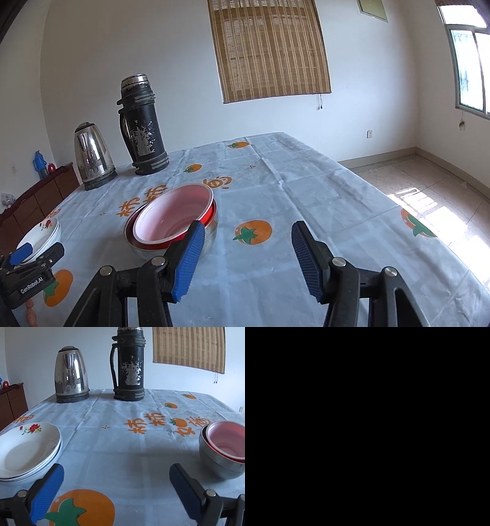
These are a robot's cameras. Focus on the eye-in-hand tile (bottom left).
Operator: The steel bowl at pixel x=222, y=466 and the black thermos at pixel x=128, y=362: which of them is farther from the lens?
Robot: black thermos
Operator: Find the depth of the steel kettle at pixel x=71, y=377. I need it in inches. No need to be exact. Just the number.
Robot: 20
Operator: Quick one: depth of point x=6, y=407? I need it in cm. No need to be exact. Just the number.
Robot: 152
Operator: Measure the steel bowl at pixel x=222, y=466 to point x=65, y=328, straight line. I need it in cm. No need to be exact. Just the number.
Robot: 214
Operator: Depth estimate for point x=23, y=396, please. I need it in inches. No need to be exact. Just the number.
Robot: 75
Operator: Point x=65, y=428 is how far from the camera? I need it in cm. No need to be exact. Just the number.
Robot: 34
